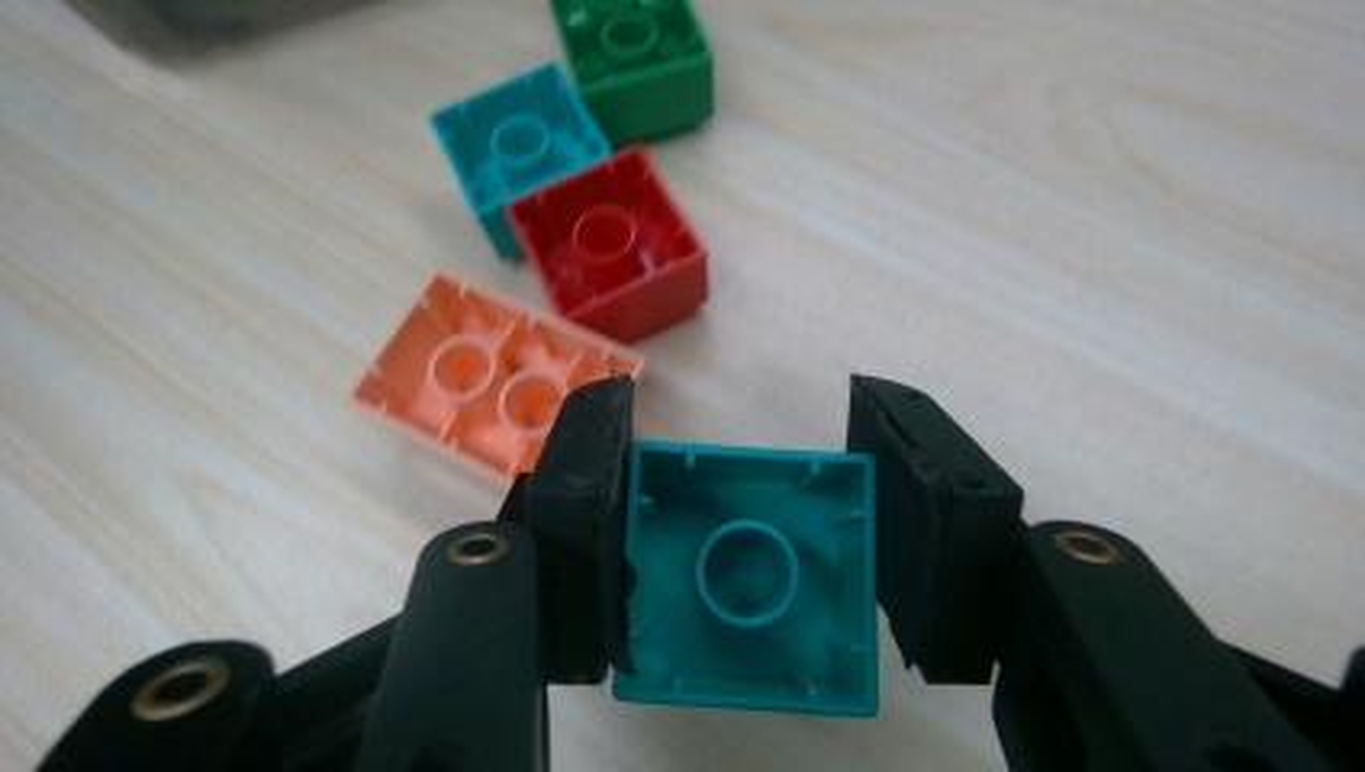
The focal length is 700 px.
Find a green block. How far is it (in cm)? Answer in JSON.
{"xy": [632, 53], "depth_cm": 15.9}
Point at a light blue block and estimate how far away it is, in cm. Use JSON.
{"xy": [516, 156], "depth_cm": 15.9}
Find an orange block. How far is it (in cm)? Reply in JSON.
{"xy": [490, 381], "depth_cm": 13.2}
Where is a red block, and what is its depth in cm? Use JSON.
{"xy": [610, 242], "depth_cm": 14.8}
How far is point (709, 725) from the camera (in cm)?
12.6
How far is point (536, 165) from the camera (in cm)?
15.2
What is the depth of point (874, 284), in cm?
15.9
